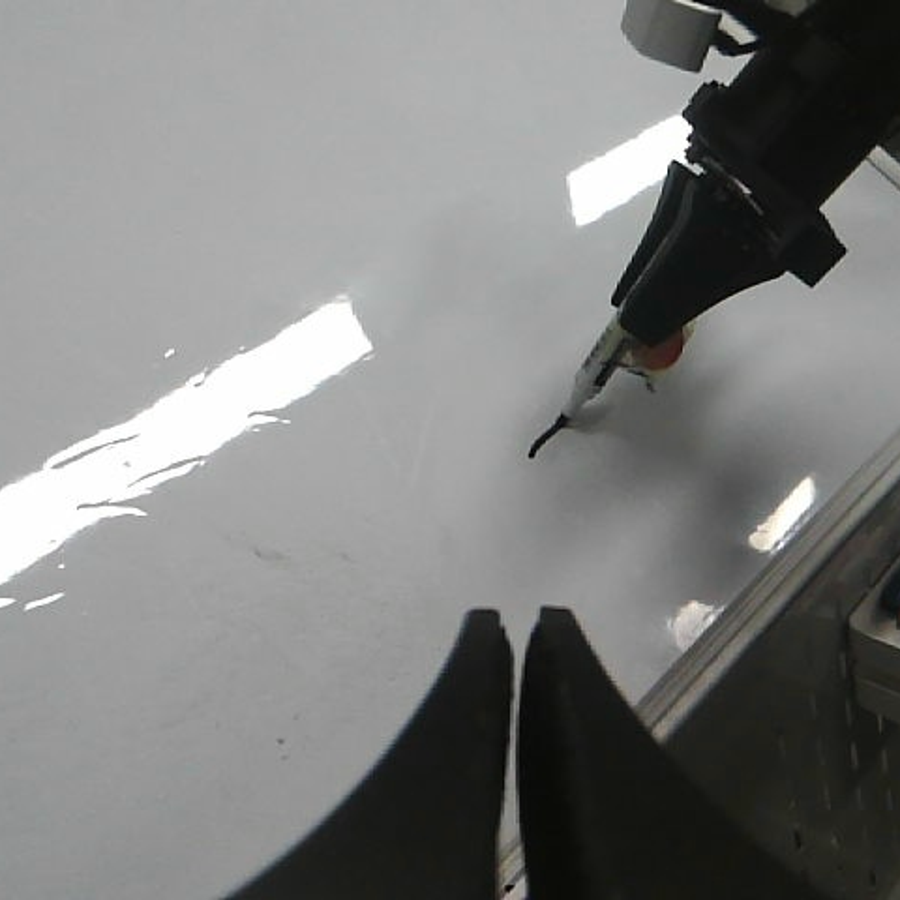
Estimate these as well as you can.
1. How far to the left or right of where the gripper is pointing is the grey rail near 852,492, in centimetres?
17.9 cm right
2. Tell me whether the jaws would still fall short of the grey rail near 852,492 once pushed 50 cm along their axis.
no
